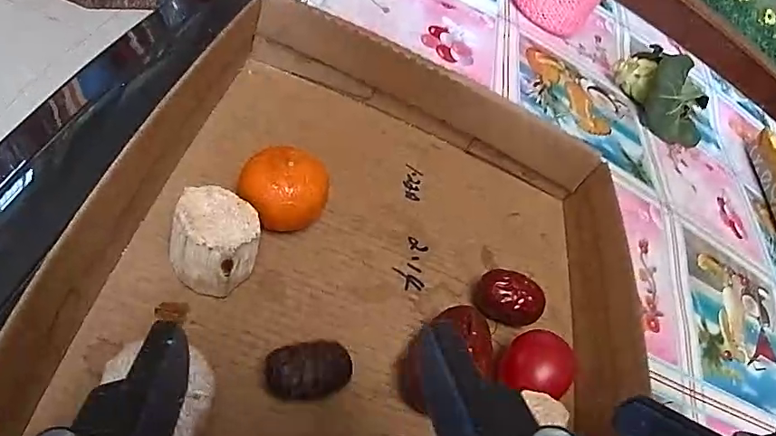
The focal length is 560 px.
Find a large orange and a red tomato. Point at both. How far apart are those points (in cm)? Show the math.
Large orange: pixel (280, 180), depth ~ 20.0 cm
Red tomato: pixel (536, 360), depth ~ 18.2 cm
Difference across the image ~ 11.3 cm
Depth difference = 20.0 - 18.2 = 1.8 cm
Straight-line distance = sqrt(difference across the image**2 + depth difference**2) = sqrt(11.3**2 + 1.8**2) = 11.4 cm
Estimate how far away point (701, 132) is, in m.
0.468
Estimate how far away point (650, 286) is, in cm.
27.8
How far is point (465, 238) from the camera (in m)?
0.245
